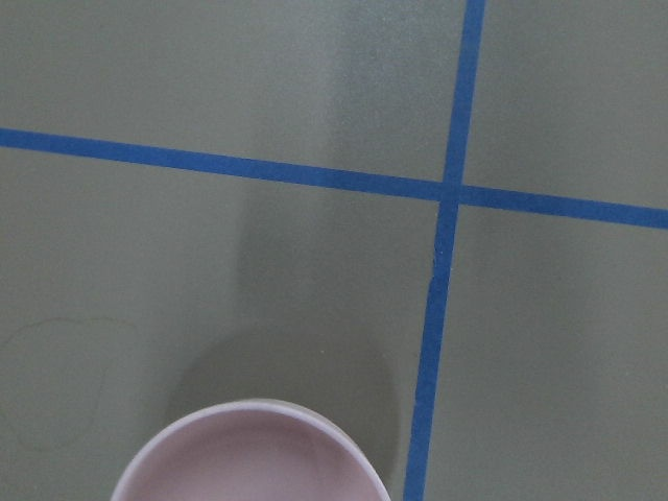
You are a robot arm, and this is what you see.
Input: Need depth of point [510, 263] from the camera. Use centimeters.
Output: Roughly 24.8 centimeters.
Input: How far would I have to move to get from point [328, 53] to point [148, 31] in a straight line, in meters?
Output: Roughly 0.100 meters.
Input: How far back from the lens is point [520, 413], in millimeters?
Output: Roughly 244 millimeters.
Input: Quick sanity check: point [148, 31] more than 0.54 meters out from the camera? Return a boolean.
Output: False
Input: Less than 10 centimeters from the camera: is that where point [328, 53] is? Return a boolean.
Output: False
